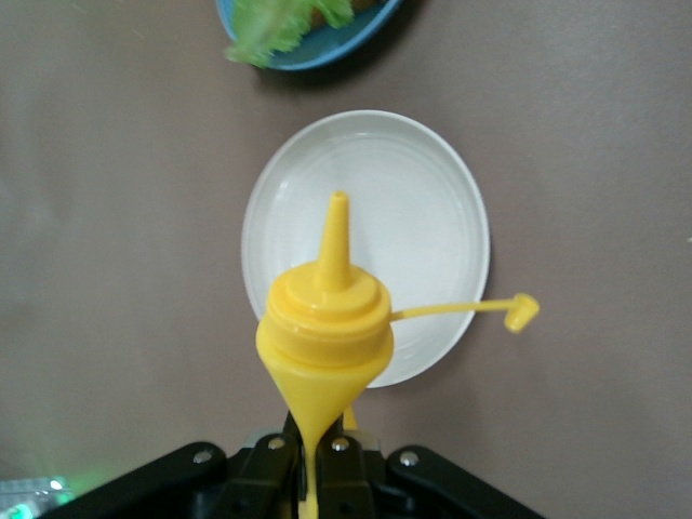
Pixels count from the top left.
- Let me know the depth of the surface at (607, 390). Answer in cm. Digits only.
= 24.8
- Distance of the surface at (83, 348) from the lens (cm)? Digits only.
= 52.7
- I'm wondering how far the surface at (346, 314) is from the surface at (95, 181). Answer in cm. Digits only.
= 52.4
